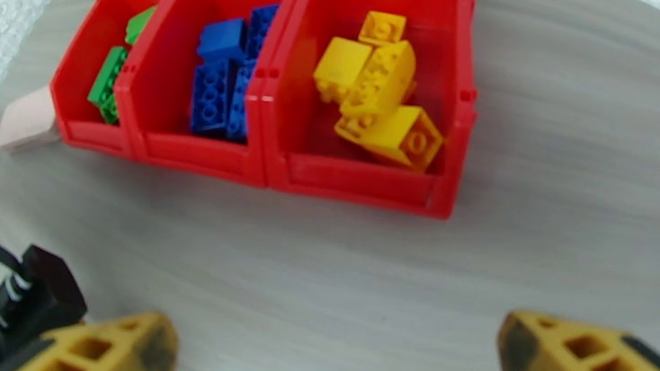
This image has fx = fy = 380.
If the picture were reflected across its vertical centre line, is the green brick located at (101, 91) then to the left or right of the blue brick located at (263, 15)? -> Right.
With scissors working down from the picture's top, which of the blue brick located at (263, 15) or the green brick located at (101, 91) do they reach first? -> The blue brick.
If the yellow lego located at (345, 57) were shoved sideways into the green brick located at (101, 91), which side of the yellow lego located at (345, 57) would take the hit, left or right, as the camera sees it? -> Left.
